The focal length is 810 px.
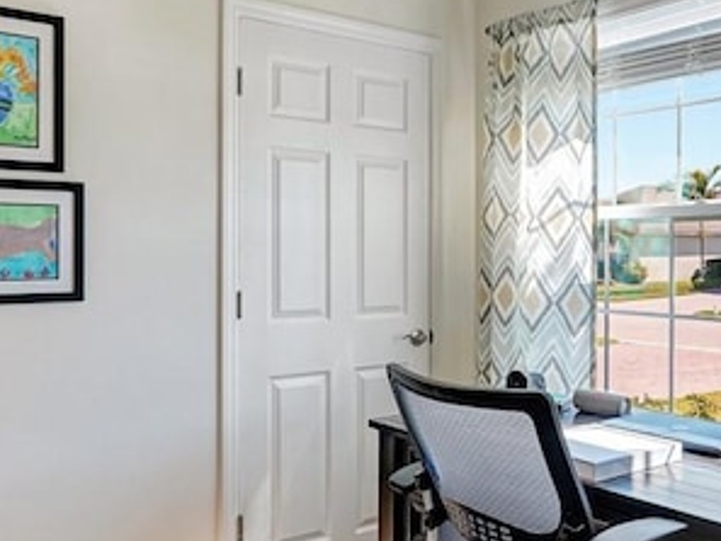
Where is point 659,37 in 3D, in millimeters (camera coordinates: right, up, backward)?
(971, 750, -2606)

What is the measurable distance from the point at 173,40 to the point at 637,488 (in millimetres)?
1930

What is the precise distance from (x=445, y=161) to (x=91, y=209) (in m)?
1.38

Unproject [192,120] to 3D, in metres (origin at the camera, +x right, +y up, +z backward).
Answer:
(-0.52, 0.47, -2.66)

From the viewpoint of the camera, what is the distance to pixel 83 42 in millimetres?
2477

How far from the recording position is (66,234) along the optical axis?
2417 mm

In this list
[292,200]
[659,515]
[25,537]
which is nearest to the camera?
[659,515]

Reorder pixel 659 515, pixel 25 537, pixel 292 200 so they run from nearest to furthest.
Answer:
pixel 659 515
pixel 25 537
pixel 292 200

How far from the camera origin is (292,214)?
2856 mm

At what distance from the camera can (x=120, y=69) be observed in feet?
8.31

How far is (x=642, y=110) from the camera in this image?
8.90 feet

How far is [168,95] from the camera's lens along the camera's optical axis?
262 centimetres

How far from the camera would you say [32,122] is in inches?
93.7

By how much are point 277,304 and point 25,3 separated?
45.6 inches

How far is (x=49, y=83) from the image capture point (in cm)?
241

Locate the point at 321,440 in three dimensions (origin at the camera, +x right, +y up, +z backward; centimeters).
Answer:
(-14, -62, -290)

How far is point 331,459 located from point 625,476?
1420mm

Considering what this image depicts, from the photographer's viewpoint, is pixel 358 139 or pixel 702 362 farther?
pixel 358 139

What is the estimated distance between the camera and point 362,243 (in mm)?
3017

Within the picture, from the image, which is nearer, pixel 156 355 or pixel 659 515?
pixel 659 515

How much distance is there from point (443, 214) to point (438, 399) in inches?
69.7

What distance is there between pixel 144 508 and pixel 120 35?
1.45 metres

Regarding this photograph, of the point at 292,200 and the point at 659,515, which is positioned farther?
the point at 292,200
